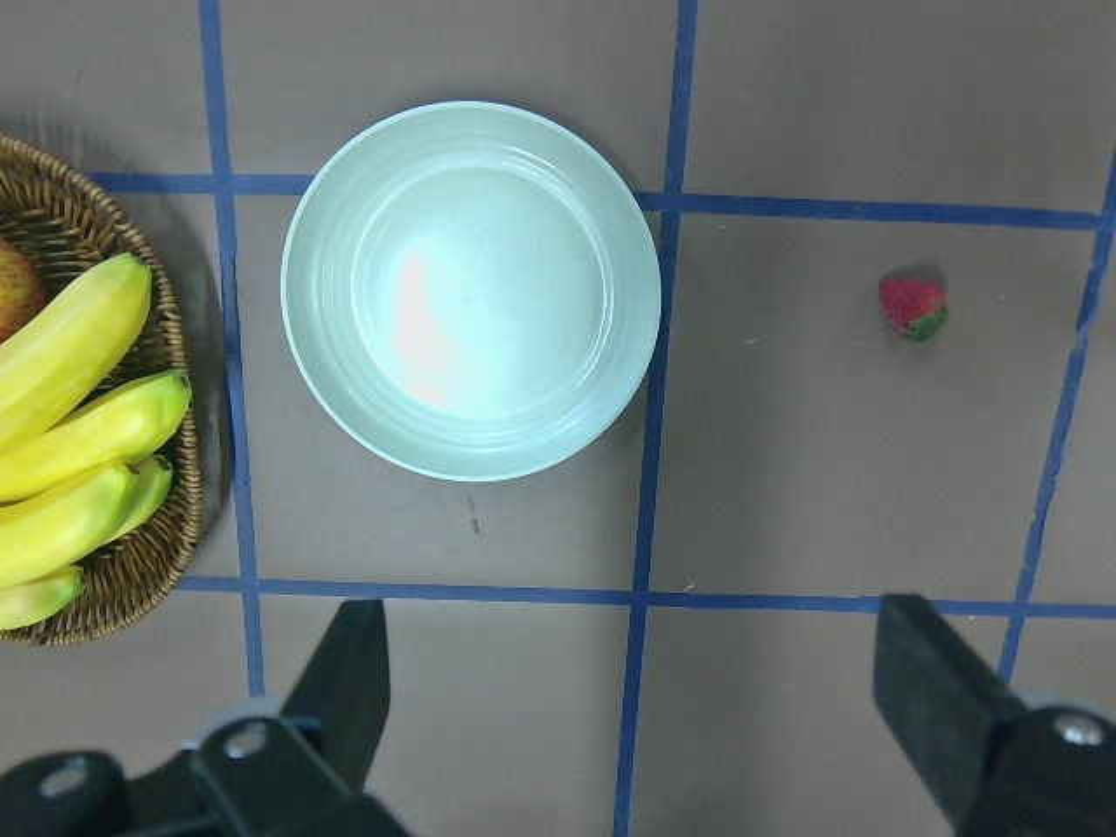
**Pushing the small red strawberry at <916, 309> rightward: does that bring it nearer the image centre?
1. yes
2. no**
2

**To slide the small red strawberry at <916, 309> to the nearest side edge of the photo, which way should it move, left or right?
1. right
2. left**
1

